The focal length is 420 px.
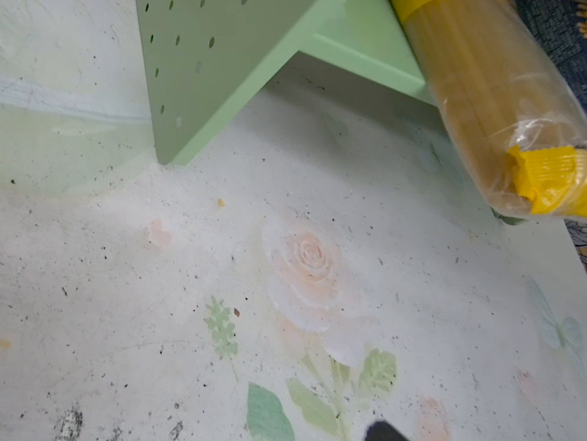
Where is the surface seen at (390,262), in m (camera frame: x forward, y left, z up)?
(0.418, -0.079, -0.034)

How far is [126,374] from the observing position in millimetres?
200

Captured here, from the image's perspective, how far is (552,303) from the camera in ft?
2.081

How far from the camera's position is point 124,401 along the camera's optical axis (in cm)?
19.5

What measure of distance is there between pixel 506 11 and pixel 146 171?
222 mm

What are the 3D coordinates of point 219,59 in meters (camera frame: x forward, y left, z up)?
(0.228, 0.041, 0.083)

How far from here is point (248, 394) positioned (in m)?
0.251

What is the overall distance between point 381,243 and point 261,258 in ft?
0.499

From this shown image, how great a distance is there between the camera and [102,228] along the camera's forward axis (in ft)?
0.724

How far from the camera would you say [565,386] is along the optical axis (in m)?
0.554

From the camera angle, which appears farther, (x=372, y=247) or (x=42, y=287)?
(x=372, y=247)

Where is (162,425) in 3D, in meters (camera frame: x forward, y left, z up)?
(0.205, 0.066, -0.098)

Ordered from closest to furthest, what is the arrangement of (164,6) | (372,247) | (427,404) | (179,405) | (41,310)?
(41,310)
(179,405)
(164,6)
(427,404)
(372,247)

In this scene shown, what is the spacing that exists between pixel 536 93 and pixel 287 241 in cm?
16.1

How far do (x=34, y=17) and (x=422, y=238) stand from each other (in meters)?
0.401

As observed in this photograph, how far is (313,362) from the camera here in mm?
300

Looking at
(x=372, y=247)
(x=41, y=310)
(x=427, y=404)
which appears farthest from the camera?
(x=372, y=247)

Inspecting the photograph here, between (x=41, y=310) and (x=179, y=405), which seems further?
(x=179, y=405)

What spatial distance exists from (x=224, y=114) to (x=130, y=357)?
13.3cm

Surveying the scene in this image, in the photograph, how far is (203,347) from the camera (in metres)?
0.241

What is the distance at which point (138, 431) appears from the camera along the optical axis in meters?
0.195

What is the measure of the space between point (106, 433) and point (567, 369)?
544mm
